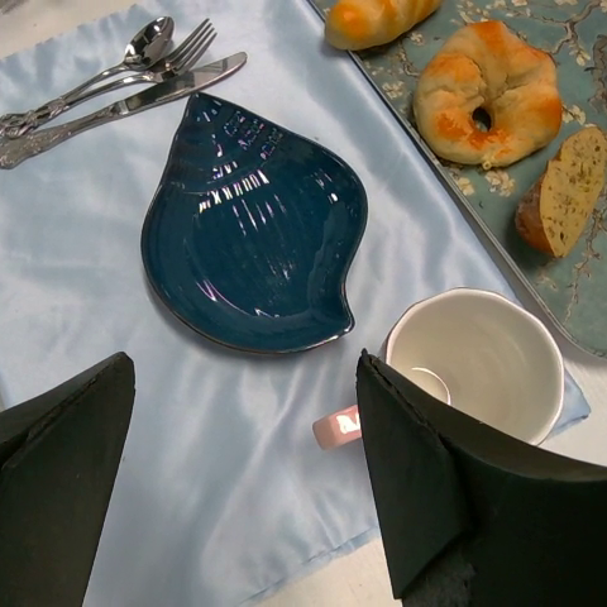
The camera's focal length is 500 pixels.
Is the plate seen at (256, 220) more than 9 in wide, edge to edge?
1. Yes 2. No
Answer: 2
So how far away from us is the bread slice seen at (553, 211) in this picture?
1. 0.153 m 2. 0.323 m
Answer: 2
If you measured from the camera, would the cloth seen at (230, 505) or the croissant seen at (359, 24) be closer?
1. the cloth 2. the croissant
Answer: 1
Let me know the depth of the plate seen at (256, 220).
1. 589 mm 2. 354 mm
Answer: 2
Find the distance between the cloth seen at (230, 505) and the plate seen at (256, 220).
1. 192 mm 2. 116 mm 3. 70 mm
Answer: 1
